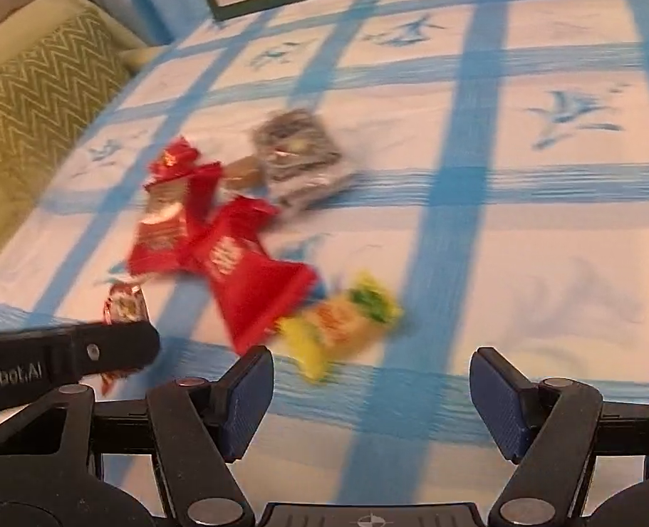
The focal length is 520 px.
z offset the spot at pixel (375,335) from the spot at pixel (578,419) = 13.1 cm
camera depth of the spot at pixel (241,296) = 22.7 cm
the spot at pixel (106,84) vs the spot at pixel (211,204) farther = the spot at pixel (106,84)
